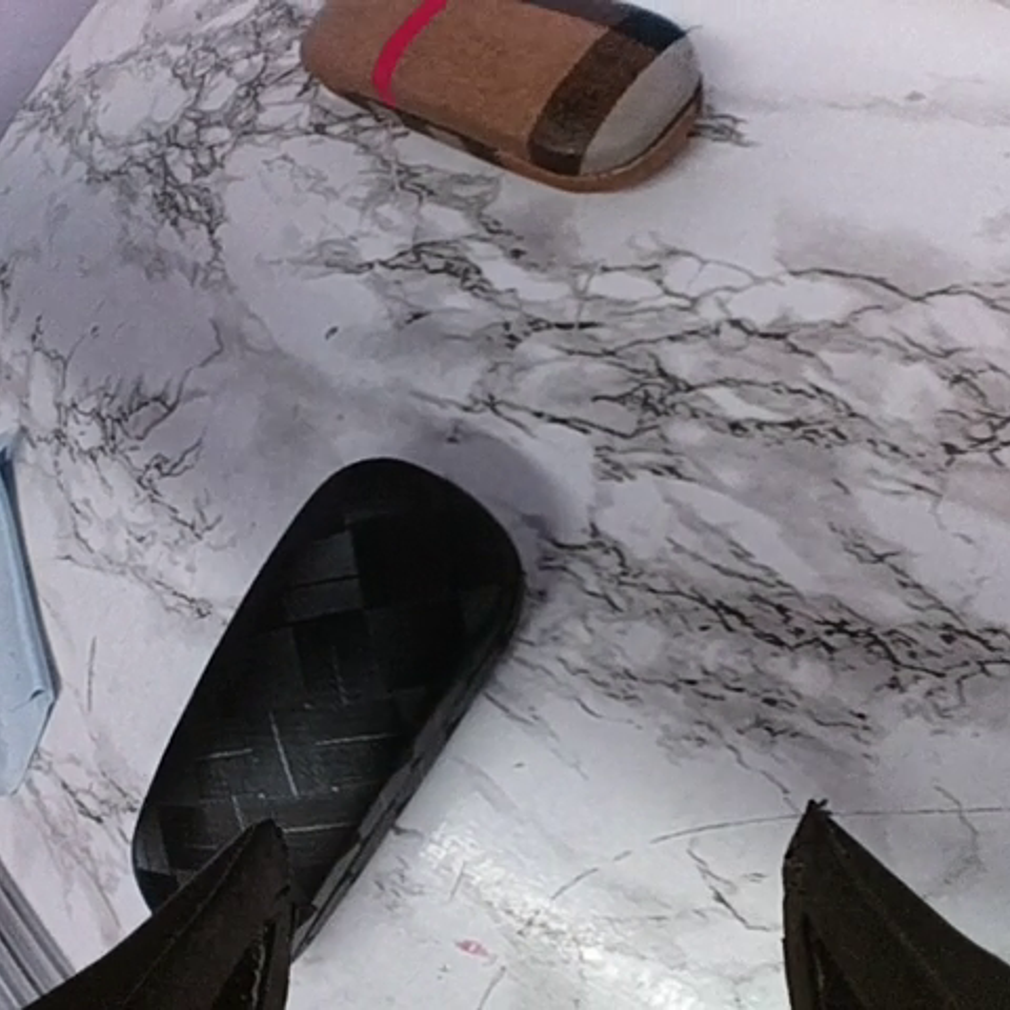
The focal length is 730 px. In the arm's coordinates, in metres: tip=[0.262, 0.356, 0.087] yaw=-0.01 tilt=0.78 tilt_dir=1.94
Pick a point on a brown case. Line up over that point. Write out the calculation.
Brown case: at (569, 93)
Spot straight below the gripper: (645, 791)
Error right in the picture ≈ -0.002 m
Error up in the picture ≈ 0.174 m
Picture right, in the arm's axes = (cos(yaw), sin(yaw)) = (cos(-0.01), sin(-0.01)) = (1.000, -0.010)
Picture up, in the arm's axes = (-sin(yaw), cos(yaw)) = (0.010, 1.000)
Move = error right × picture right + error up × picture up = -0.002 × (1.000, -0.010) + 0.174 × (0.010, 1.000) = (0.000, 0.174) m
New position = tip + move = (0.262, 0.356) + (0.000, 0.174) = (0.262, 0.530) m
Length of the move = √(0.000² + 0.174²) = 0.174 m
Lined up already (within 0.02 m)? 0.174 ≥ 0.02, so no
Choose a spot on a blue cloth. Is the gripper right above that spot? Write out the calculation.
Blue cloth: at (15, 678)
Spot straight below the gripper: (645, 791)
Error right in the picture ≈ -0.264 m
Error up in the picture ≈ 0.018 m
Picture right, in the arm's axes = (cos(yaw), sin(yaw)) = (cos(-0.01), sin(-0.01)) = (1.000, -0.010)
Picture up, in the arm's axes = (-sin(yaw), cos(yaw)) = (0.010, 1.000)
Move = error right × picture right + error up × picture up = -0.264 × (1.000, -0.010) + 0.018 × (0.010, 1.000) = (-0.264, 0.021) m
New position = tip + move = (0.262, 0.356) + (-0.264, 0.021) = (-0.002, 0.377) m
Length of the move = √((-0.264)² + 0.021²) = 0.265 m
Lined up (within 0.02 m)? 0.265 ≥ 0.02, so no
